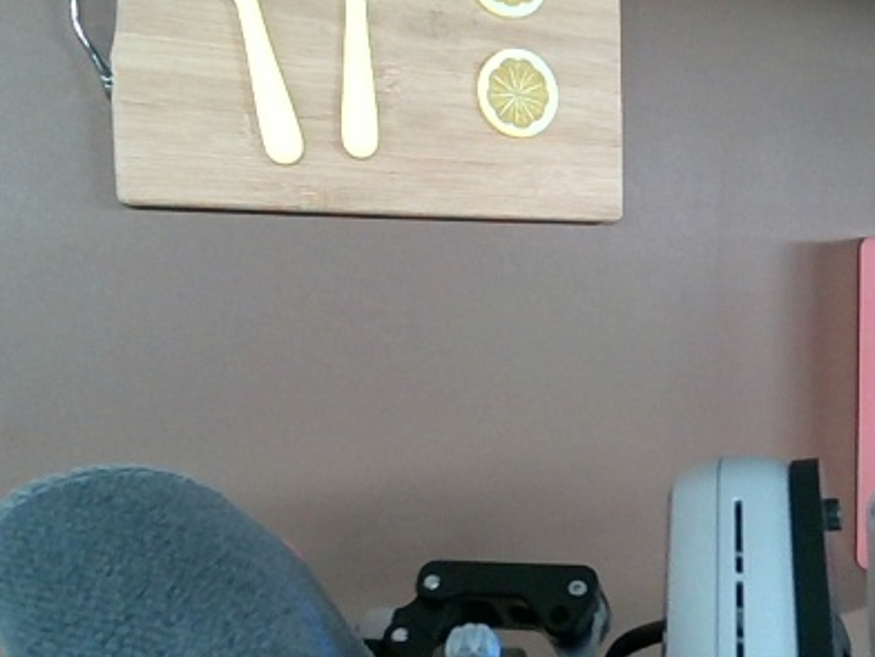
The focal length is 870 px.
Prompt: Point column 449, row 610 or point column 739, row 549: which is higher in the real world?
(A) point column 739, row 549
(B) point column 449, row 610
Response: A

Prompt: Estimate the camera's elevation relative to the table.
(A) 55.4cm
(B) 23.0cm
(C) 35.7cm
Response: A

